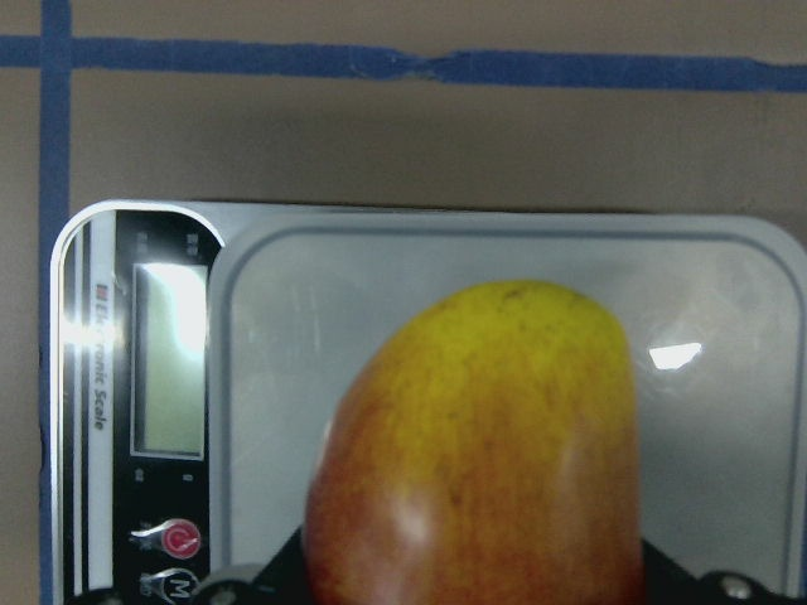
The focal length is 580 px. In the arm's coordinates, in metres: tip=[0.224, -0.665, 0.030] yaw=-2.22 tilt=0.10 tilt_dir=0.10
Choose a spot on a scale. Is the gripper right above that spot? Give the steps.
Scale: pixel (214, 327)
Going straight down, the gripper lands at: (452, 486)
Offset right in the picture ≈ -0.058 m
Offset up in the picture ≈ 0.054 m
Picture right, in the arm's axes = (cos(yaw), sin(yaw)) = (cos(-2.22), sin(-2.22)) = (-0.605, -0.797)
Picture up, in the arm's axes = (-sin(yaw), cos(yaw)) = (0.797, -0.605)
Move = offset right × picture right + offset up × picture up = -0.058 × (-0.605, -0.797) + 0.054 × (0.797, -0.605) = (0.078, 0.014) m
New position = tip + move = (0.224, -0.665) + (0.078, 0.014) = (0.302, -0.651) m
Length of the move = √(0.078² + 0.014²) = 0.079 m
Lined up (within 0.02 m)? 0.079 ≥ 0.02, so no
